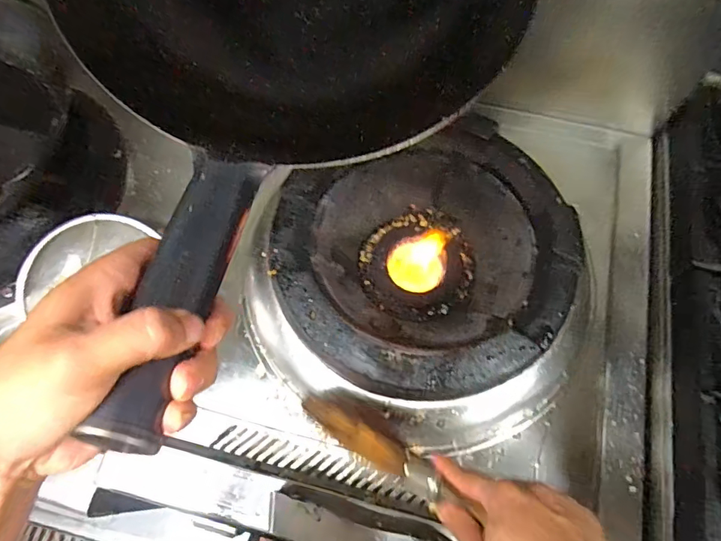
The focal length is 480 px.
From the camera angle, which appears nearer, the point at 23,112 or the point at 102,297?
the point at 102,297

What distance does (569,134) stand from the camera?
2.573 ft

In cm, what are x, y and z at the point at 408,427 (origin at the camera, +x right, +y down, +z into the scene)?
(5.5, 18.2, 55.2)

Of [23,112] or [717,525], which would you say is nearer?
[717,525]

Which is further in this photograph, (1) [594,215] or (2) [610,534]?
(1) [594,215]

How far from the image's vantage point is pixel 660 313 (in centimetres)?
60.5

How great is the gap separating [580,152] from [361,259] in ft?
1.33

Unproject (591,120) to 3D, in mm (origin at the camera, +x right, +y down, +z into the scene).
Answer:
(380, -247, 784)

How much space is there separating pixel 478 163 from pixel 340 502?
1.601 feet

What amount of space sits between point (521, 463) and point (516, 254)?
0.873ft

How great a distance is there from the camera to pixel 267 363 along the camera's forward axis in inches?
24.84

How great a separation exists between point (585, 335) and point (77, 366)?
2.091 ft

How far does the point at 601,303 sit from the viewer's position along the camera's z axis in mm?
659

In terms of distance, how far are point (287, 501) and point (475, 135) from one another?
1.742 ft

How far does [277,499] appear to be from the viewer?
1.552 ft

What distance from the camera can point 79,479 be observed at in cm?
54.6

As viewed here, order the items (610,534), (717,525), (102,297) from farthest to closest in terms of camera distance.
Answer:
(610,534), (717,525), (102,297)

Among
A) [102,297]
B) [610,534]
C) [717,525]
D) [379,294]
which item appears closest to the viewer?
[102,297]

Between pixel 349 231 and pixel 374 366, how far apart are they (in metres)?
0.23

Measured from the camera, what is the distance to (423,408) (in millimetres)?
562

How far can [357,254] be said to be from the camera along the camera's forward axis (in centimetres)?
69.8

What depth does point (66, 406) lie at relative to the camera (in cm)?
18.8

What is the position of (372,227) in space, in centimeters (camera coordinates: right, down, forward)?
(1.8, -6.5, 72.3)
